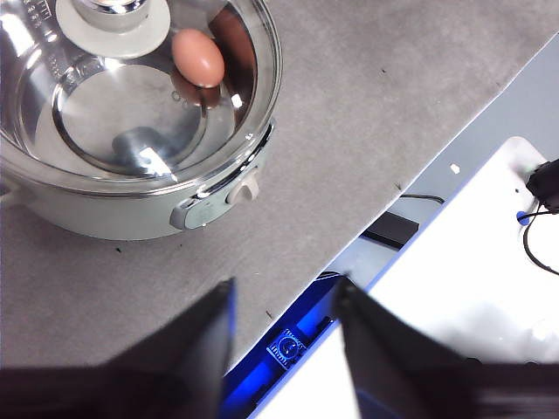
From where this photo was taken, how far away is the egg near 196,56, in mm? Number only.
361
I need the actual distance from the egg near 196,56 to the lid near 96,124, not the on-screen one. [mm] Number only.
113
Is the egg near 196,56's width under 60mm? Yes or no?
yes
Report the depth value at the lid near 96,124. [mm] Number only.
370
